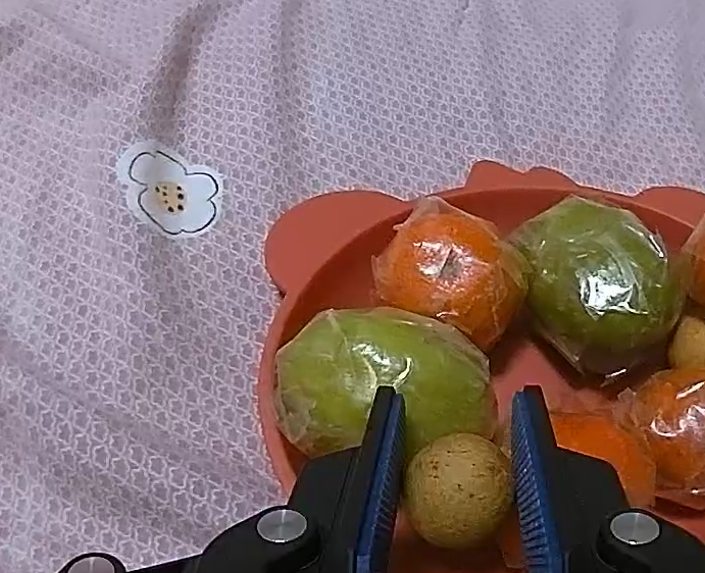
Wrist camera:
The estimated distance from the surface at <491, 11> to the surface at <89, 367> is 22.3 centimetres.
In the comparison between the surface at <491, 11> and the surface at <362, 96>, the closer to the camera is the surface at <362, 96>.
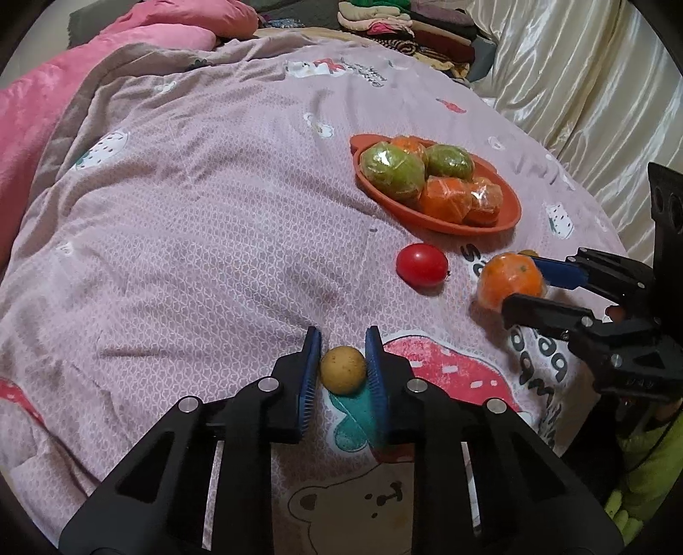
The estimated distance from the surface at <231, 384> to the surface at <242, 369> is 0.9 centimetres.
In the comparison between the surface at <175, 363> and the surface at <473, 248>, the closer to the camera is the surface at <175, 363>.
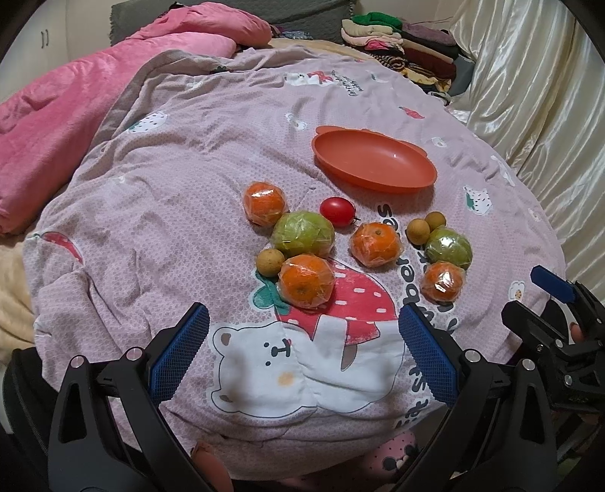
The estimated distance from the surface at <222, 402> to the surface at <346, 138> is 32.6 centimetres.
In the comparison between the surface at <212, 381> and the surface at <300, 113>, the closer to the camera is the surface at <212, 381>.
